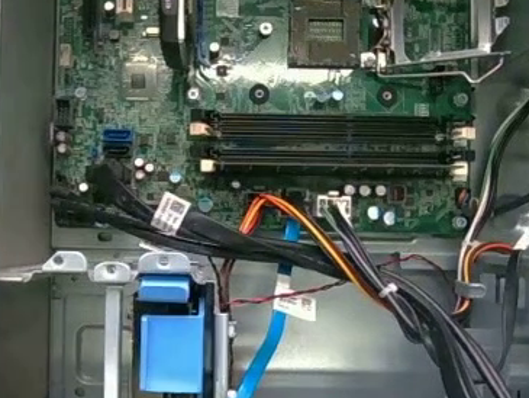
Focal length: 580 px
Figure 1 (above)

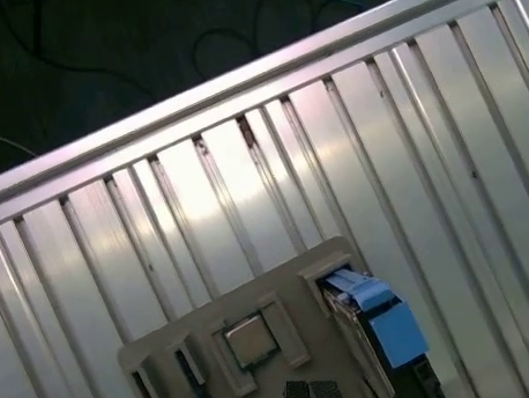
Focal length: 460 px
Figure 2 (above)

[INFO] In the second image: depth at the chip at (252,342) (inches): 14
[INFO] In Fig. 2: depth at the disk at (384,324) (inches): 8
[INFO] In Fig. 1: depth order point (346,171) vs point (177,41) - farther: point (346,171)
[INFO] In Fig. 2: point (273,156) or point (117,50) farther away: point (117,50)
